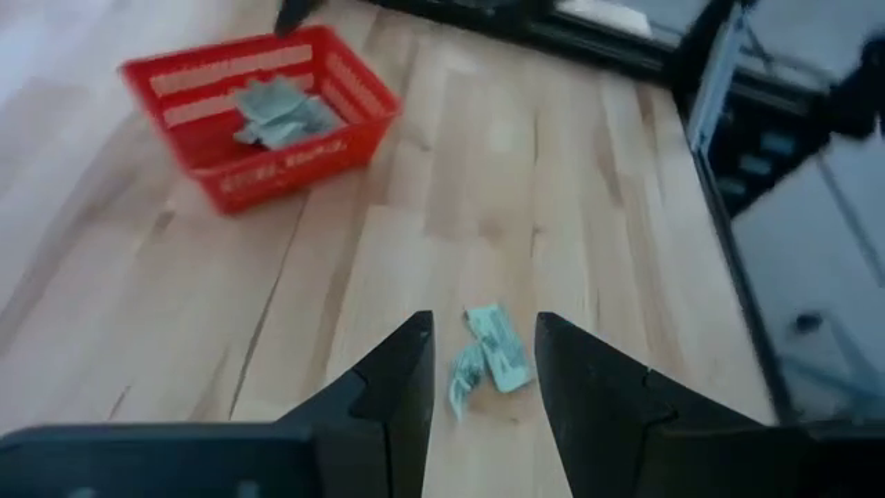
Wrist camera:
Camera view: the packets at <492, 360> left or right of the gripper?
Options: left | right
right
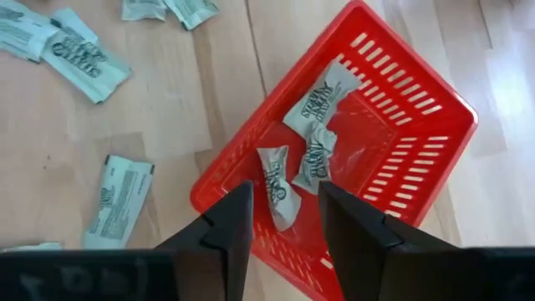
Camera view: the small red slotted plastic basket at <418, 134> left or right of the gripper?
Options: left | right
right
